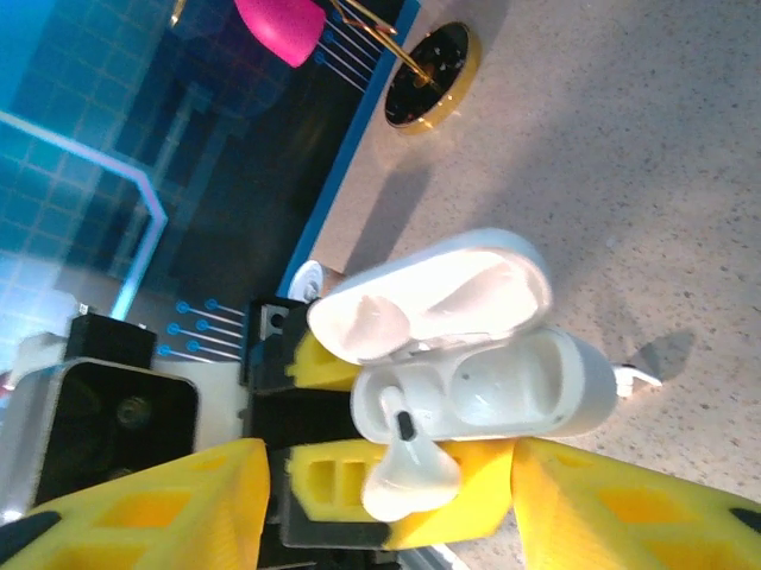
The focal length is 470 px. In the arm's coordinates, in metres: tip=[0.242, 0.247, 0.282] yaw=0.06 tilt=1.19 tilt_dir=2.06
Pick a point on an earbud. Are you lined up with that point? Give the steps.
Earbud: at (416, 480)
Where the gripper would land if lowered vertically: (397, 463)
Gap right in the picture ≈ 0.003 m
Gap up in the picture ≈ -0.003 m
Picture right, in the arm's axes = (cos(yaw), sin(yaw)) = (cos(0.06), sin(0.06)) = (0.998, 0.060)
Picture up, in the arm's axes = (-sin(yaw), cos(yaw)) = (-0.060, 0.998)
Move = gap right × picture right + gap up × picture up = 0.003 × (0.998, 0.060) + (-0.003) × (-0.060, 0.998) = (0.003, -0.003) m
Goal = tip + move = (0.242, 0.247) + (0.003, -0.003) = (0.245, 0.244) m
Distance to move = √(0.003² + (-0.003)²) = 0.004 m
Lined up (within 0.02 m)? 0.004 < 0.02, so yes
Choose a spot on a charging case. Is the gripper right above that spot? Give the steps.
Charging case: at (440, 323)
Where the gripper would land if lowered vertically: (397, 463)
Gap right in the picture ≈ 0.015 m
Gap up in the picture ≈ 0.026 m
Picture right, in the arm's axes = (cos(yaw), sin(yaw)) = (cos(0.06), sin(0.06)) = (0.998, 0.060)
Picture up, in the arm's axes = (-sin(yaw), cos(yaw)) = (-0.060, 0.998)
Move = gap right × picture right + gap up × picture up = 0.015 × (0.998, 0.060) + 0.026 × (-0.060, 0.998) = (0.013, 0.027) m
Goal = tip + move = (0.242, 0.247) + (0.013, 0.027) = (0.255, 0.274) m
Distance to move = √(0.013² + 0.027²) = 0.030 m
Lined up (within 0.02 m)? 0.030 ≥ 0.02, so no
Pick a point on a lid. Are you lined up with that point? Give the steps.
Lid: at (473, 287)
Where the gripper would land if lowered vertically: (397, 463)
Gap right in the picture ≈ 0.027 m
Gap up in the picture ≈ 0.027 m
Picture right, in the arm's axes = (cos(yaw), sin(yaw)) = (cos(0.06), sin(0.06)) = (0.998, 0.060)
Picture up, in the arm's axes = (-sin(yaw), cos(yaw)) = (-0.060, 0.998)
Move = gap right × picture right + gap up × picture up = 0.027 × (0.998, 0.060) + 0.027 × (-0.060, 0.998) = (0.025, 0.029) m
Goal = tip + move = (0.242, 0.247) + (0.025, 0.029) = (0.267, 0.276) m
Distance to move = √(0.025² + 0.029²) = 0.038 m
Lined up (within 0.02 m)? 0.038 ≥ 0.02, so no
